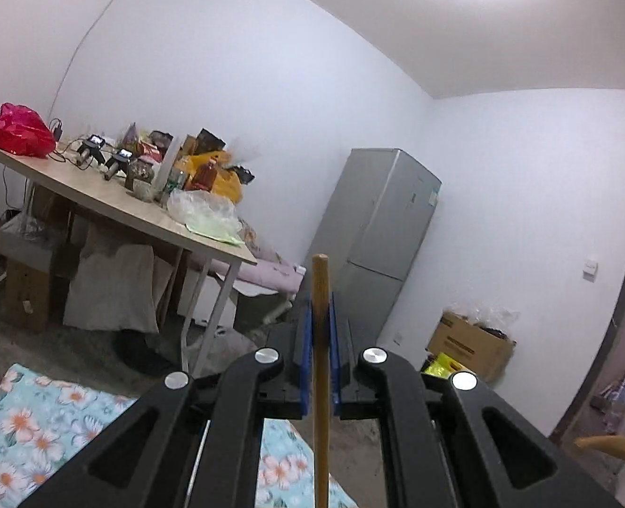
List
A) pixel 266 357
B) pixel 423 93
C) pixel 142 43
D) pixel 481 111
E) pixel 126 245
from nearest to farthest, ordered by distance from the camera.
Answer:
1. pixel 266 357
2. pixel 126 245
3. pixel 142 43
4. pixel 481 111
5. pixel 423 93

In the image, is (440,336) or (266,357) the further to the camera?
(440,336)

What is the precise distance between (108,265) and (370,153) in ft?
6.46

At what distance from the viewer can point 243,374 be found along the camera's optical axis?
0.243ft

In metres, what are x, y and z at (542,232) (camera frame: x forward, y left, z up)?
(1.489, -1.533, 0.107)

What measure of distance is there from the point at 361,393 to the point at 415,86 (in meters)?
3.27

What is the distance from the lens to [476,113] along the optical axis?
2.16 meters

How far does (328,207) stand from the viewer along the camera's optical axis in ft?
8.08

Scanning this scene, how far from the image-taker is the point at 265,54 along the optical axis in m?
1.90

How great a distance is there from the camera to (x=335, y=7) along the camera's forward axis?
1.91 m

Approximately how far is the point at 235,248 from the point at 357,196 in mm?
1407

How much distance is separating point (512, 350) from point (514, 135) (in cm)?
165.3

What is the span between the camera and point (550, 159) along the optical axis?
149.7cm

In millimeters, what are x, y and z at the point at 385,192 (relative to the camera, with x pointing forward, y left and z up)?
(1964, -516, 433)

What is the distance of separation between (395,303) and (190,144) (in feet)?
6.72

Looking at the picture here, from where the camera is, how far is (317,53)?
2.07 metres

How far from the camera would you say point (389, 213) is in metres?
2.03

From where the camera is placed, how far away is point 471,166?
210.8cm

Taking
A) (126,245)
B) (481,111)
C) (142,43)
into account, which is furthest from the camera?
(481,111)

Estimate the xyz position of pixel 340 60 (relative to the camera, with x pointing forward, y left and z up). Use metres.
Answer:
(2.166, -0.242, 1.726)

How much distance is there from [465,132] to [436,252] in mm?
1170

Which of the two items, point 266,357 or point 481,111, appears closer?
point 266,357

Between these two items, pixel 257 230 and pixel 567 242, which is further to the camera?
pixel 257 230
